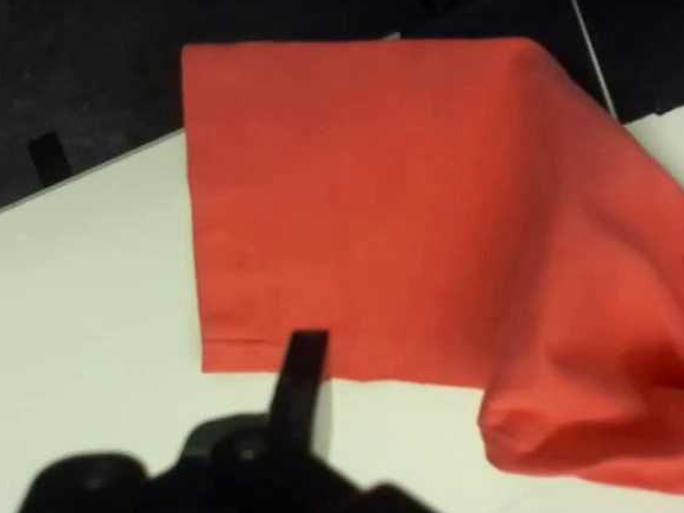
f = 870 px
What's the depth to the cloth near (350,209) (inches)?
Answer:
10.7 inches
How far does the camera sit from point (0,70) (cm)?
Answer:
121.3 centimetres
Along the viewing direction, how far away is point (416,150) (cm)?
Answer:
26.1 centimetres
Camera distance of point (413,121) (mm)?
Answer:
259 millimetres
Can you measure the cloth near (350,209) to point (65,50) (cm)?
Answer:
101.6 centimetres
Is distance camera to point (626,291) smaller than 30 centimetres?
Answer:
yep
